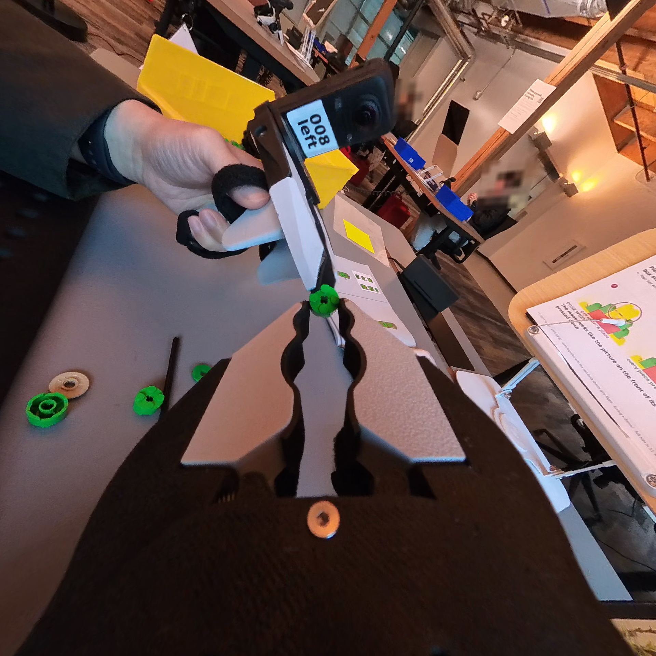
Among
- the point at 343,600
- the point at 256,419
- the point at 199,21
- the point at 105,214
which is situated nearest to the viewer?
the point at 343,600

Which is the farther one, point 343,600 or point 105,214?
point 105,214

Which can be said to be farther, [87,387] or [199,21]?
[199,21]

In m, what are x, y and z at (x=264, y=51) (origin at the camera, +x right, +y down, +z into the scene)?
(-0.295, -1.288, 1.280)

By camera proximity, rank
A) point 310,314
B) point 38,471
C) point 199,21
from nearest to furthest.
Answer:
point 38,471, point 310,314, point 199,21

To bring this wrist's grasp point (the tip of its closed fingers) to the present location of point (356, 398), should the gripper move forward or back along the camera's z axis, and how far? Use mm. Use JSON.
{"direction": "back", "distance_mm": 74}

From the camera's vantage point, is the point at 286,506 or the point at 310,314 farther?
the point at 310,314

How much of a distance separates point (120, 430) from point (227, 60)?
6.939 feet

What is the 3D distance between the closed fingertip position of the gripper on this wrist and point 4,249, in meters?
0.202

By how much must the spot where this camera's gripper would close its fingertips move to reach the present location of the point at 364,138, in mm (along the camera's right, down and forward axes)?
(31, -139, 67)

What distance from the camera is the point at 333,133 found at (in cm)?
21.9

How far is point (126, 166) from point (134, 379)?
0.530 feet

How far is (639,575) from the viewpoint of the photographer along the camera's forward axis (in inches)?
49.02

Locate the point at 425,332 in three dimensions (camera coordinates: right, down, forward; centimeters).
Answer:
(18.6, 0.8, 52.2)

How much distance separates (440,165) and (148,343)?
9.096ft

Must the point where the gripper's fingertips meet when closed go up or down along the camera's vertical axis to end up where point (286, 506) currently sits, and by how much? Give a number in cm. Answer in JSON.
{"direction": "down", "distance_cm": 4.7}

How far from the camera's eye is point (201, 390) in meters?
0.083

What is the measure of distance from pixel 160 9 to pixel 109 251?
5.303 meters

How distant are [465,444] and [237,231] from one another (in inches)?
6.35

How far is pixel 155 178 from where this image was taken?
0.207 m

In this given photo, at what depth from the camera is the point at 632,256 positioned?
0.374 m

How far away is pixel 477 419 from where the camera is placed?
0.073 metres

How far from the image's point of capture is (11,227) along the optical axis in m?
0.181

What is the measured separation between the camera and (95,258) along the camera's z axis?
0.225m

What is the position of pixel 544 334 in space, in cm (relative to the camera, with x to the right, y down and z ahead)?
(30.1, 0.9, 38.2)

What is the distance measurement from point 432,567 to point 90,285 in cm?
26.7

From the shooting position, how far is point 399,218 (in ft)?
11.751
